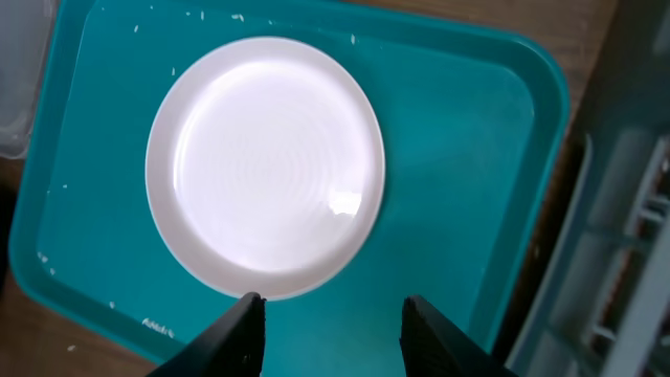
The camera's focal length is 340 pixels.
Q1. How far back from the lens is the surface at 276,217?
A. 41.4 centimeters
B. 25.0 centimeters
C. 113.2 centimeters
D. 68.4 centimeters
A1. B

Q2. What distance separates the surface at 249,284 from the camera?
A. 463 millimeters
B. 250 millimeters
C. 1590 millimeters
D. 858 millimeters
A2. B

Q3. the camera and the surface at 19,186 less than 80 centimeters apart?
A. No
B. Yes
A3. B

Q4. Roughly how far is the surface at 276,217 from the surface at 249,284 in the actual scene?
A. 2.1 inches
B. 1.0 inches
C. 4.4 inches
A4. A

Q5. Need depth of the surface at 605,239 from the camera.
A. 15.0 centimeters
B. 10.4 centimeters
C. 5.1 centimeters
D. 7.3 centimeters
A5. A

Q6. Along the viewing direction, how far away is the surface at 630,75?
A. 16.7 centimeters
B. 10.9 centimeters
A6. A

